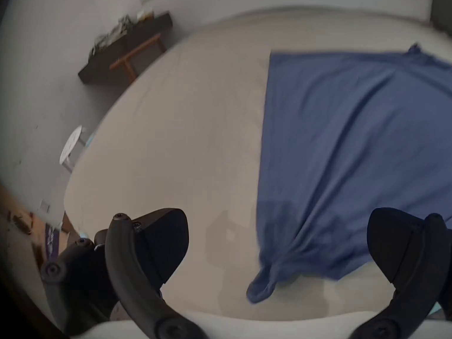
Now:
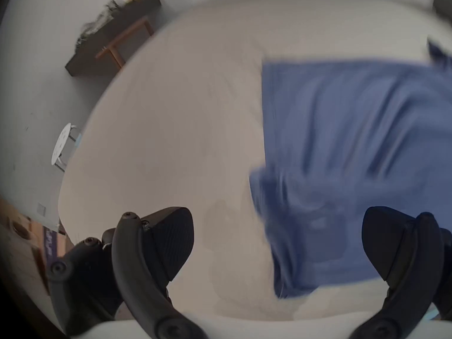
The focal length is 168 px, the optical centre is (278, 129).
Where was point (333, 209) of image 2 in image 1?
[325, 194]
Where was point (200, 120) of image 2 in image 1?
[209, 122]
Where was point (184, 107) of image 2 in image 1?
[195, 112]
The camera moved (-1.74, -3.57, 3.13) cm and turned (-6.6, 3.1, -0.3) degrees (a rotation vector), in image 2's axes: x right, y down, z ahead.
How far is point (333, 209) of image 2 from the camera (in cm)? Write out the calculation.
Same point in image 1: (325, 194)
Lens distortion: too large to triangulate
Estimated depth ≈ 17.8 cm
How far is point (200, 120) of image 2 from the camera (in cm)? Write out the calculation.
Same point in image 1: (209, 122)
Lens distortion: too large to triangulate
Estimated depth ≈ 27.5 cm
